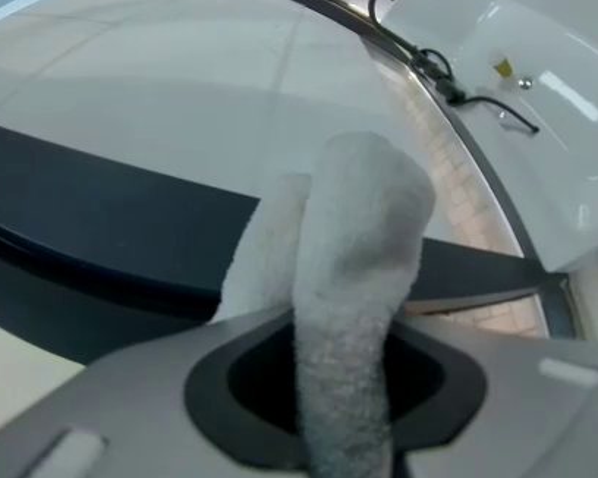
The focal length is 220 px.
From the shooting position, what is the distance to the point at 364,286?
0.305ft

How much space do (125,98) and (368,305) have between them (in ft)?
1.180

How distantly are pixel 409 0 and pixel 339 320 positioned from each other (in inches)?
49.90

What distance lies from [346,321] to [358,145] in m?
0.080

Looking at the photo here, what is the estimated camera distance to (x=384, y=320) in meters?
0.090

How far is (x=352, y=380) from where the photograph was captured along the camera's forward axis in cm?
8.6

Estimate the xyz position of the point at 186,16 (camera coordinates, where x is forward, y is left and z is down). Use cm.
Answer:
(34.8, 29.5, -52.4)

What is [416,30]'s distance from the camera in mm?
608

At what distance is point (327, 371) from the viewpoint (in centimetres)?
8.8

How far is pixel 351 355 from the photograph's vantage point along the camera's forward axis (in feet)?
0.285

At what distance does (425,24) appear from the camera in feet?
1.940

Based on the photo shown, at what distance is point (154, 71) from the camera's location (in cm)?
25.4

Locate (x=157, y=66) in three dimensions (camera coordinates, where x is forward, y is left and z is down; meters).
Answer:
(0.259, 0.238, -0.264)

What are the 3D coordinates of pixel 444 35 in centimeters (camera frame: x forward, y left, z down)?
(59.5, -64.1, -86.9)

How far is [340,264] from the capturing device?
9.5cm
